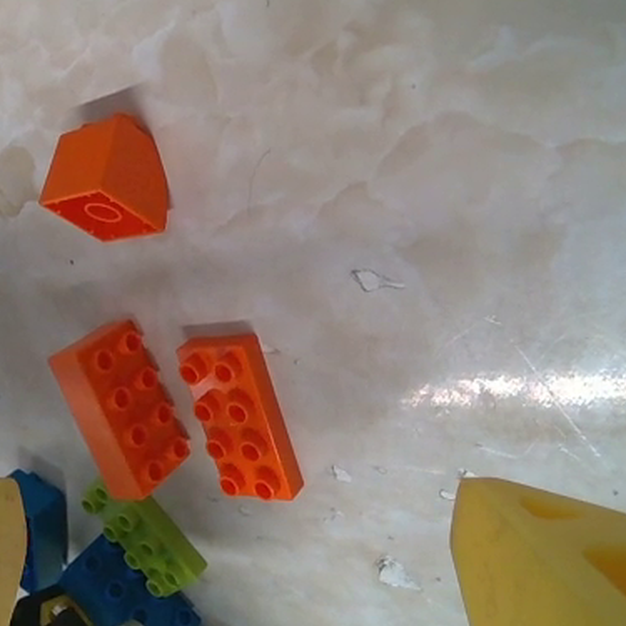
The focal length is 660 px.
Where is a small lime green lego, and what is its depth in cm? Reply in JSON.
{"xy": [157, 548], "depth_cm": 29.1}
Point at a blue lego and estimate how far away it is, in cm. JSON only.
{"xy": [42, 501], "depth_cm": 33.3}
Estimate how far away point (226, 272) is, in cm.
23.2
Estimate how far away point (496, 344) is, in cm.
18.7
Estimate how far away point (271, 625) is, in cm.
28.7
